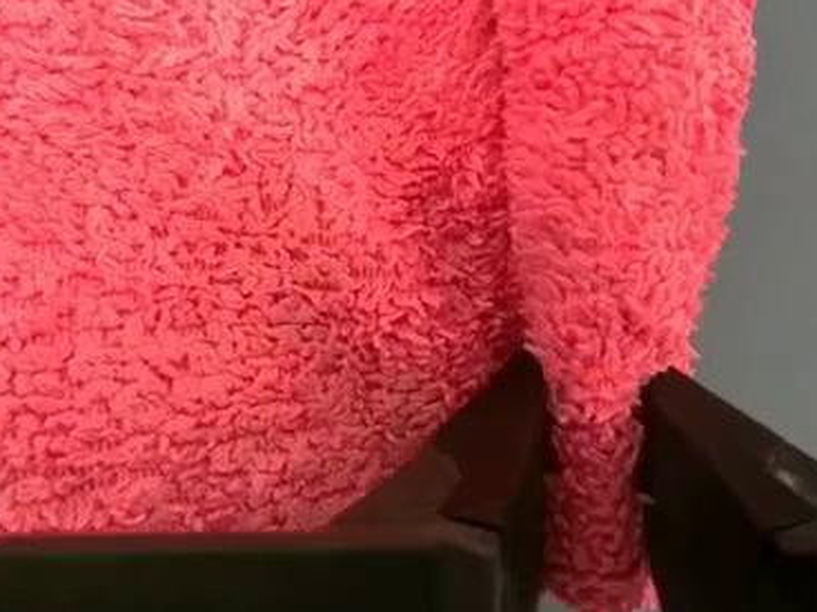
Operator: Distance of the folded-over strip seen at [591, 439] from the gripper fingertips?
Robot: 15 mm.
